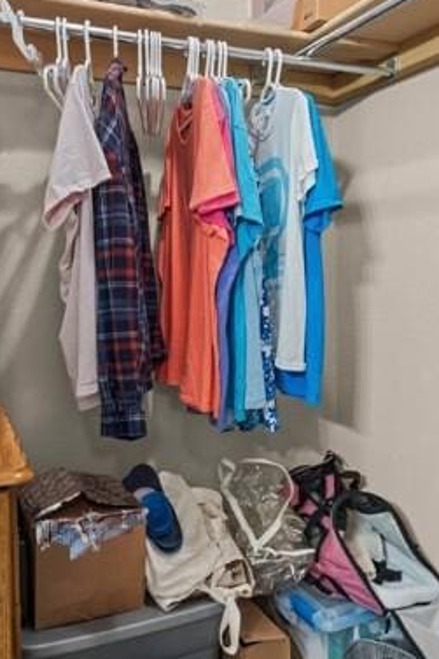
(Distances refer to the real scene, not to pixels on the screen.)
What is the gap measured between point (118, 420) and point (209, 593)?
50 centimetres

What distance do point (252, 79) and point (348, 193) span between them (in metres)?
0.50

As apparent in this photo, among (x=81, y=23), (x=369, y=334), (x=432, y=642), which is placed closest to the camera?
(x=81, y=23)

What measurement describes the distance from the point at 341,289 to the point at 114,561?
3.67 feet

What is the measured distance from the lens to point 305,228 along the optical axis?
4.92ft

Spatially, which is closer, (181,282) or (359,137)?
(181,282)

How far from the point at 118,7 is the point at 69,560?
1322 millimetres

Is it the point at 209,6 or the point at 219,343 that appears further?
the point at 209,6

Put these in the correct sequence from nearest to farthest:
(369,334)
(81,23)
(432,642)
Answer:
(81,23) < (432,642) < (369,334)

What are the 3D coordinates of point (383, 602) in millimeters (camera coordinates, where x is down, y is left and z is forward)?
(691, -419, 1633)

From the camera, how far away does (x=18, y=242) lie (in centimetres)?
162

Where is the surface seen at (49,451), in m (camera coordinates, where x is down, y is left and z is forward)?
(0.35, 0.51, 1.74)

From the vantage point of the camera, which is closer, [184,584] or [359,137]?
[184,584]

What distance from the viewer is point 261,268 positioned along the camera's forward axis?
4.79 ft

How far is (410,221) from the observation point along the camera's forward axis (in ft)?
5.50

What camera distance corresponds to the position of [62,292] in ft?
4.89

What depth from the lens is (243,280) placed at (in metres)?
1.44

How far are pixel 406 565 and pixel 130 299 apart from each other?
1077 millimetres

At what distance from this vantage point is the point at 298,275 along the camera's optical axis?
148cm

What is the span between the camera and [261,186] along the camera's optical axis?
1535 millimetres

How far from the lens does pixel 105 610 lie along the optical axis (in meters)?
1.39

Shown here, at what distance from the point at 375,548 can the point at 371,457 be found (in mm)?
263

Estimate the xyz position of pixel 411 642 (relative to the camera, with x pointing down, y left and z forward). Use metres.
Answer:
(0.77, -0.48, 1.61)
